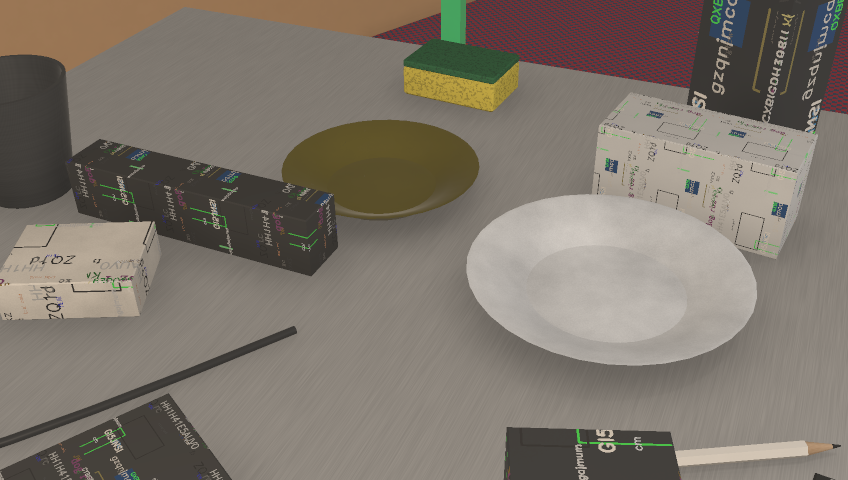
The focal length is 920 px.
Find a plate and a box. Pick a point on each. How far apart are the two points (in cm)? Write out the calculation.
Plate: pixel (611, 279), depth ~ 60.2 cm
Box: pixel (206, 205), depth ~ 62.0 cm
Offset in the image plane ~ 27.5 cm
Depth offset = 62.0 - 60.2 = 1.8 cm
Total distance = sqrt(offset in the image plane**2 + depth offset**2) = sqrt(27.5**2 + 1.8**2) = 27.6 cm
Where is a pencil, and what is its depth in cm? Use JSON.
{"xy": [750, 453], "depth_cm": 47.3}
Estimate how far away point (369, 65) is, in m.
0.90
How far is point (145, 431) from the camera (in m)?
0.44
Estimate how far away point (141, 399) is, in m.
0.52
